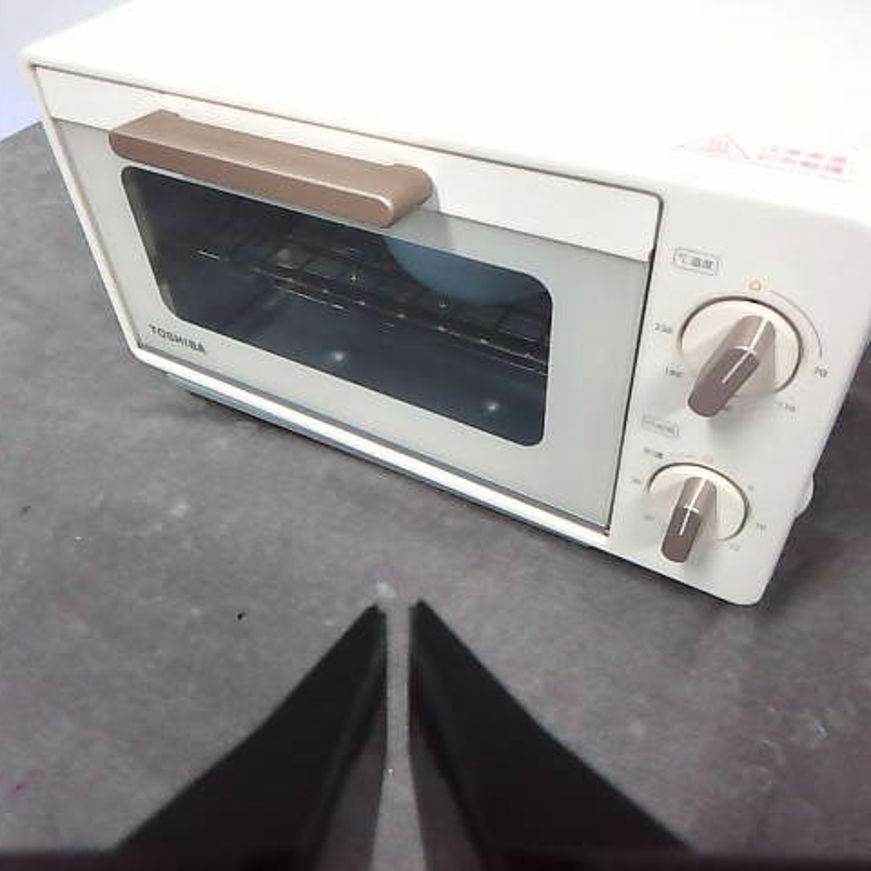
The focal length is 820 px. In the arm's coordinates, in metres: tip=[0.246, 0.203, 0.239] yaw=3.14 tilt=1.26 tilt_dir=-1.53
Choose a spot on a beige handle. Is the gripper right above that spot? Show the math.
Beige handle: pixel (300, 176)
Where the gripper would land: below the picture
Offset right in the picture ≈ -0.034 m
Offset up in the picture ≈ 0.202 m
Picture right, in the arm's axes = (cos(yaw), sin(yaw)) = (cos(3.14), sin(3.14)) = (-1.000, 0.002)
Picture up, in the arm's axes = (-sin(yaw), cos(yaw)) = (-0.002, -1.000)
Move = offset right × picture right + offset up × picture up = -0.034 × (-1.000, 0.002) + 0.202 × (-0.002, -1.000) = (0.034, -0.202) m
Goal = tip + move = (0.246, 0.203) + (0.034, -0.202) = (0.280, 0.001) m
Distance to move = √(0.034² + (-0.202)²) = 0.205 m
Lined up (within 0.02 m)? 0.205 ≥ 0.02, so no
